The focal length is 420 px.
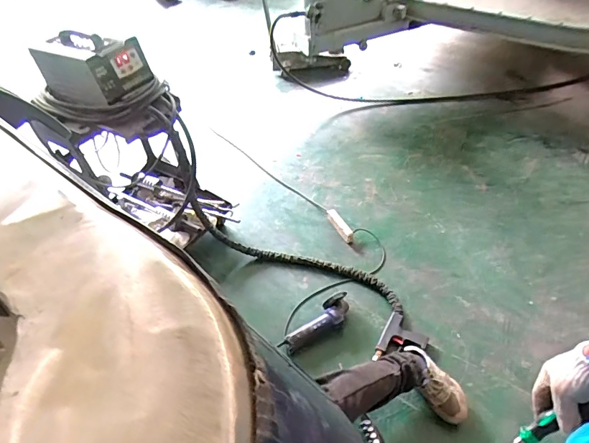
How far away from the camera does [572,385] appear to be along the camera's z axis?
557 mm

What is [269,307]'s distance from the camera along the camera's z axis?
5.399 ft

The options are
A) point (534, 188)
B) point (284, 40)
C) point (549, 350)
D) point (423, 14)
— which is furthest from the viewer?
point (284, 40)

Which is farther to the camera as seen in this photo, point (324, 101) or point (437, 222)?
point (324, 101)

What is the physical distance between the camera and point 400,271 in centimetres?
173.4

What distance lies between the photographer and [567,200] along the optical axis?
1.987 meters

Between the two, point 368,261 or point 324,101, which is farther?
point 324,101

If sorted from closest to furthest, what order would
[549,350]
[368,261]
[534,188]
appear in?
[549,350] → [368,261] → [534,188]

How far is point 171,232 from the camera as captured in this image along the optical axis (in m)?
1.697

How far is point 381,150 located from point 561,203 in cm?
90.0

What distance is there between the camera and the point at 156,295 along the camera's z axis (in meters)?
0.131

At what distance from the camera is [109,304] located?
13.1 centimetres

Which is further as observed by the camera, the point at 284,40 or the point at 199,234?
the point at 284,40

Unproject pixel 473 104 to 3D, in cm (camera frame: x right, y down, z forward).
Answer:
(106.3, -69.3, 249.8)

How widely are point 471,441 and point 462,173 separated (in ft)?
4.333

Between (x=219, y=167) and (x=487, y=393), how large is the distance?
1.457 meters

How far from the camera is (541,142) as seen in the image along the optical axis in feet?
7.457

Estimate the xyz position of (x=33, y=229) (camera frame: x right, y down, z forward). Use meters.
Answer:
(-0.098, 0.003, 0.158)

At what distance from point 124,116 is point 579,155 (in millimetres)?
2176

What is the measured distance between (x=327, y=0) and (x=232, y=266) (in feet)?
4.472

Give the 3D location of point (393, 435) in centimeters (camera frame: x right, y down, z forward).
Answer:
(30.3, 65.6, 129.2)

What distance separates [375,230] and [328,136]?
766mm

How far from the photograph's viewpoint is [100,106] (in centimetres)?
130.9
